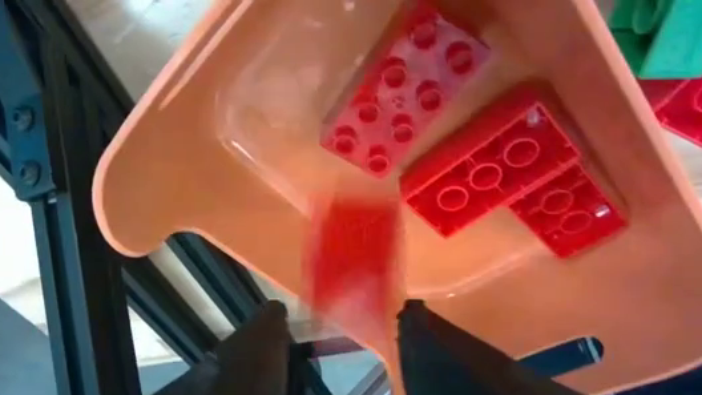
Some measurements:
**Which lateral direction should the end effector move to line up with the small red block at (689, 100)?**
right

**If the robot picked up the green brick at (668, 32), which way would it have to carry it in the image to reach the small red block at (689, 100), down or up?**
down

**Would the gripper fingertips overshoot the green brick at (668, 32) given a forward move of 100 mm? Answer yes or no.**
yes

**would moving the green brick at (668, 32) left put more distance between it and the gripper? Answer yes or no.**
no

